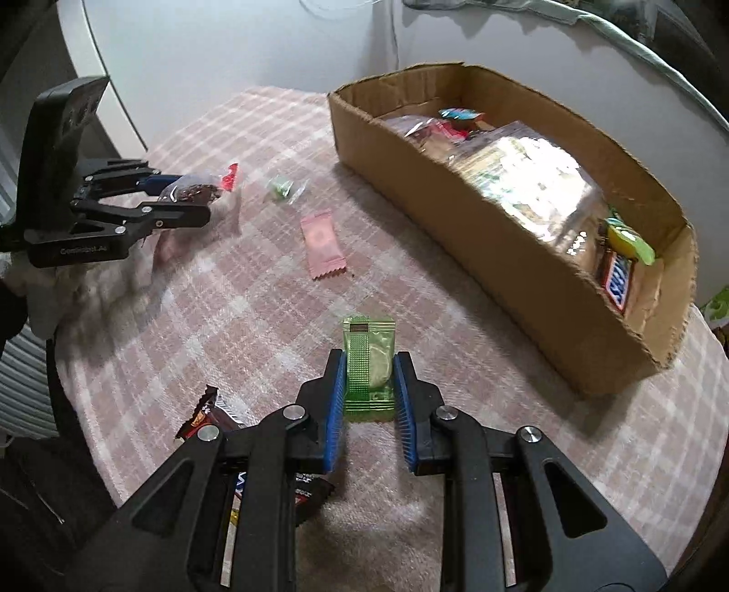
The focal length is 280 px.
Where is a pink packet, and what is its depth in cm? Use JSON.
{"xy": [324, 246], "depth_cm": 16.9}
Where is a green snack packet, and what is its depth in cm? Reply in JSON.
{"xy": [368, 364], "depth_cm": 12.4}
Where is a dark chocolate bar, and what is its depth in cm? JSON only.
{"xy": [214, 415], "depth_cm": 10.6}
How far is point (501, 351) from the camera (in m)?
0.134
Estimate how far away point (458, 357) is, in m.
0.135
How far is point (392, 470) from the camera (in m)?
0.109
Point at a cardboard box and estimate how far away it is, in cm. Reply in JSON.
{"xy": [501, 255], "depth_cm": 11.6}
